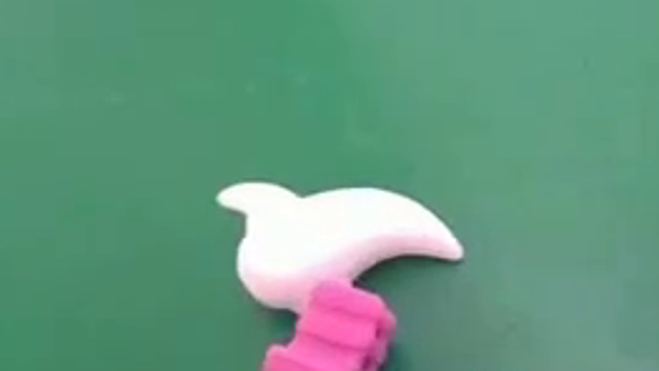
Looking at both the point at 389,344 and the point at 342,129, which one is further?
the point at 342,129

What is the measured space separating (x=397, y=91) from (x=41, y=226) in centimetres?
6.0

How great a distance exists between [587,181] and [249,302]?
2.15 inches

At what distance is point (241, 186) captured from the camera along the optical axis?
0.136 meters

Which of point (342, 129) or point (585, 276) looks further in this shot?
point (342, 129)

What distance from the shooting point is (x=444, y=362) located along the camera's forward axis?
0.113 meters

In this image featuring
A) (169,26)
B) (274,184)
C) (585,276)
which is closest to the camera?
(585,276)

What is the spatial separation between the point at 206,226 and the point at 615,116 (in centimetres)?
6.7

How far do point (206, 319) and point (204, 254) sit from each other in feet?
0.036

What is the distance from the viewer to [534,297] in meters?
0.115

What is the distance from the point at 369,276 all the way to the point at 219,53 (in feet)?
0.173

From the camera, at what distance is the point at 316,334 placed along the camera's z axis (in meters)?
0.106

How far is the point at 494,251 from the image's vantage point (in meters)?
0.120

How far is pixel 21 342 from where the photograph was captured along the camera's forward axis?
0.425ft

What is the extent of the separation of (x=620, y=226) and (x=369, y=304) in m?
0.041

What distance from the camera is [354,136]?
137mm

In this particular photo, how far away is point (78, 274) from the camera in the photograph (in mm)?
134

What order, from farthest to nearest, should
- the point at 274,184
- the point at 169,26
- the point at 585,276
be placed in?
the point at 169,26 > the point at 274,184 > the point at 585,276

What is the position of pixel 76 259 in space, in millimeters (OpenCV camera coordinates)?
(-38, 12, 136)

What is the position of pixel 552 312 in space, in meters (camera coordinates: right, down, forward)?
(0.032, 0.018, 0.113)

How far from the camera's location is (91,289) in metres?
0.132

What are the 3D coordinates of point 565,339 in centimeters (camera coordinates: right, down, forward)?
(3.3, 2.2, 11.0)
